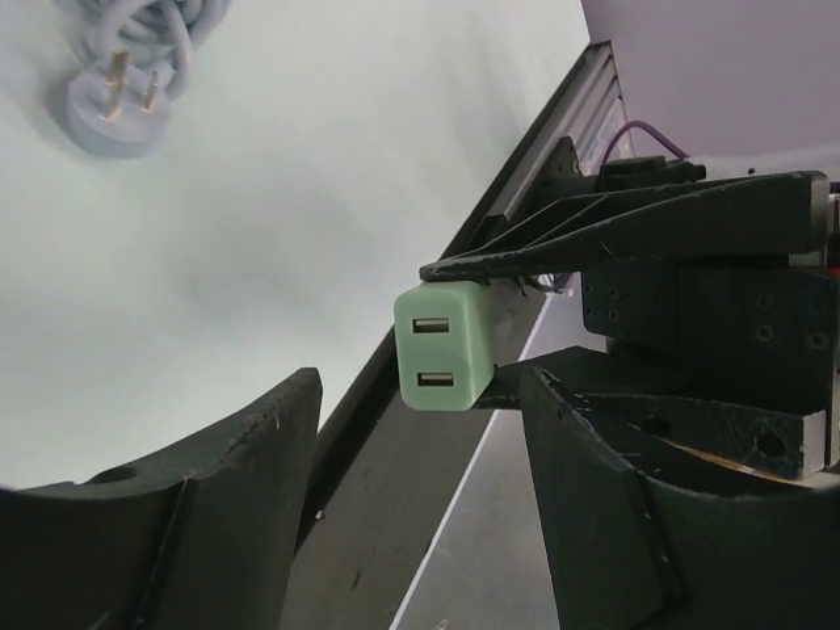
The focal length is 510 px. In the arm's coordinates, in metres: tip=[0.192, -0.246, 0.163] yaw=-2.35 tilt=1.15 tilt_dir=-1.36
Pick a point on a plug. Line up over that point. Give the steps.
Plug: pixel (446, 348)
Where the gripper would land: (174, 355)
Gap right in the picture ≈ 0.022 m
Gap up in the picture ≈ 0.008 m
Picture right, in the arm's axes = (cos(yaw), sin(yaw)) = (cos(-2.35), sin(-2.35)) = (-0.703, -0.711)
Picture up, in the arm's axes = (-sin(yaw), cos(yaw)) = (0.711, -0.703)
Move = gap right × picture right + gap up × picture up = 0.022 × (-0.703, -0.711) + 0.008 × (0.711, -0.703) = (-0.010, -0.021) m
Target = tip + move = (0.192, -0.246) + (-0.010, -0.021) = (0.182, -0.267) m
Length of the move = √((-0.010)² + (-0.021)²) = 0.023 m
Lined up already (within 0.02 m)? 0.023 ≥ 0.02, so no
